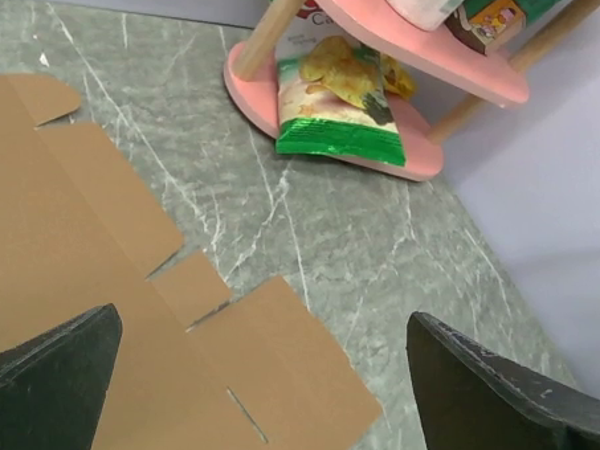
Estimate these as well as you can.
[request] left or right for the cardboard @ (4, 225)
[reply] left
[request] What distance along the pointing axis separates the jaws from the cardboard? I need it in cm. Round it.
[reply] 21 centimetres
